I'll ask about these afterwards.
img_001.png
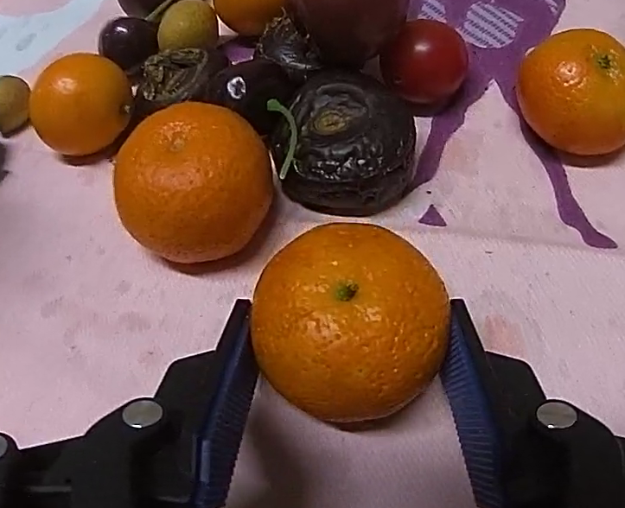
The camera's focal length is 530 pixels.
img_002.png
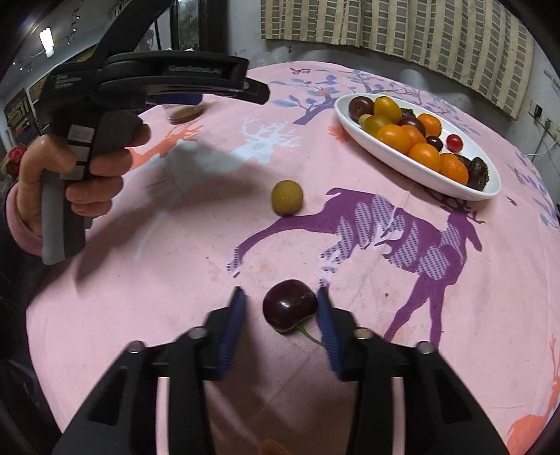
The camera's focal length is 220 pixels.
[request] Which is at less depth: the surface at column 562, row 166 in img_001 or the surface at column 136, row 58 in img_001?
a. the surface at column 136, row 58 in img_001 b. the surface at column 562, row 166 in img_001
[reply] b
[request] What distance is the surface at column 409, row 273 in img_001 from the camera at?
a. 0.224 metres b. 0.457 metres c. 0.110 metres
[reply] c
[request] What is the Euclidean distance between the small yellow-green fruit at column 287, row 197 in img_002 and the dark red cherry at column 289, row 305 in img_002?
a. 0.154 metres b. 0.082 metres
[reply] b
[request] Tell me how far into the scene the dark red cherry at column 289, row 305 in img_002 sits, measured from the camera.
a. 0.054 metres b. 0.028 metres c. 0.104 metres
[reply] c
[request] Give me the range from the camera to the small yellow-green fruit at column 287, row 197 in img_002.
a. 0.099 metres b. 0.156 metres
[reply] b
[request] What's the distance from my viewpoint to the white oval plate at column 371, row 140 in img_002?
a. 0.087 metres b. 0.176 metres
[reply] b
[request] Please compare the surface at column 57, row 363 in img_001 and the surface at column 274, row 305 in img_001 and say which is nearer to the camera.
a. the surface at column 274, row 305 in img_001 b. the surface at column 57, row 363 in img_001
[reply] a
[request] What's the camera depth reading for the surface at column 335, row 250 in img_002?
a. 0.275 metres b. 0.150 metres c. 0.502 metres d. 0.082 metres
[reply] b
